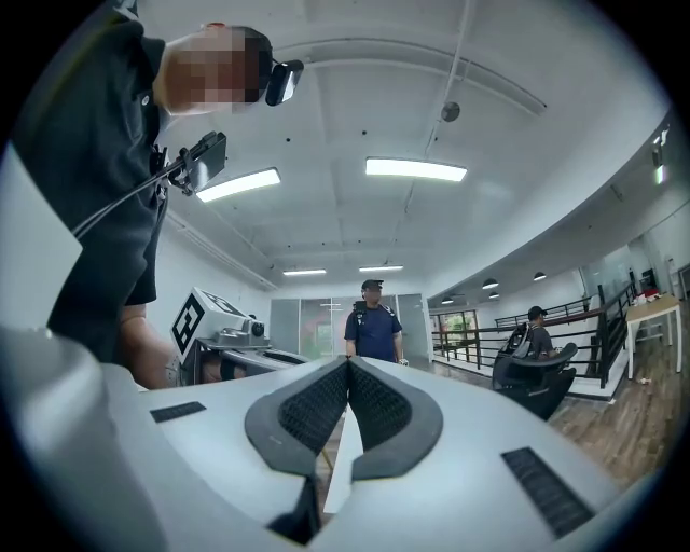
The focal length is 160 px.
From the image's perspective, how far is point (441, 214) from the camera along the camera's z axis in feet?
11.09

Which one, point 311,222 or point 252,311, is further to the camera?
point 252,311

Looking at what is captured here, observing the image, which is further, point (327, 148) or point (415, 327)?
point (415, 327)

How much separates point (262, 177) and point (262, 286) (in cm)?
436.3

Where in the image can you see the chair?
(535, 377)

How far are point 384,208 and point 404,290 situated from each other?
9.617ft

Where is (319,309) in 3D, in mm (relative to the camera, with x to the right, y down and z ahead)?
(-942, 1123, 5117)

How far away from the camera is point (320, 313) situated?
5079 millimetres

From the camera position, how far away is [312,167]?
230.4 centimetres

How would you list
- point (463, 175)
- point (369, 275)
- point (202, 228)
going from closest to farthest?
point (463, 175) < point (202, 228) < point (369, 275)

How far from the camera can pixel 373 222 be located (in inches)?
148.19

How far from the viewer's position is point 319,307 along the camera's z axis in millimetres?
5139

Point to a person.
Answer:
(375, 325)

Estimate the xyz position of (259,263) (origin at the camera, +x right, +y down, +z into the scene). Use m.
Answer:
(-2.800, -0.363, 4.689)

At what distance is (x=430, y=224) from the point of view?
3.80m

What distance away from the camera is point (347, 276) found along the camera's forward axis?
17.713 ft

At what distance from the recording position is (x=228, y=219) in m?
3.24

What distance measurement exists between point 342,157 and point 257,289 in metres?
4.46

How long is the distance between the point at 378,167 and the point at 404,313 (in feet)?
14.85
